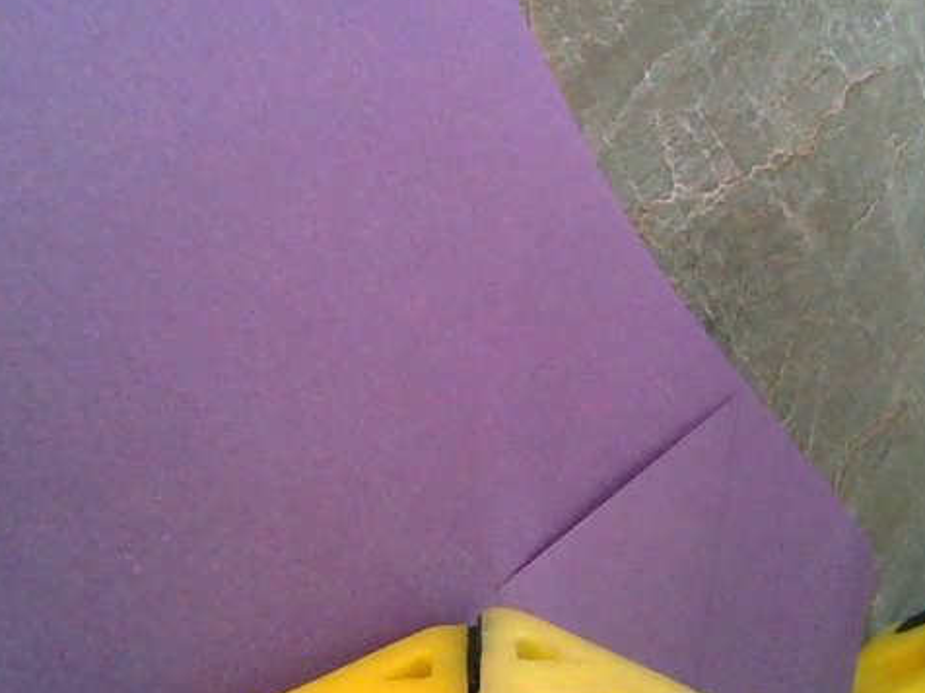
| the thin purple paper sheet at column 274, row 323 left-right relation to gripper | left |
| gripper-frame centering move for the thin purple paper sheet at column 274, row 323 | 0.9 in left; 1.6 in up |
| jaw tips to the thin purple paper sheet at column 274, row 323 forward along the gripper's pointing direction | 0.3 in |
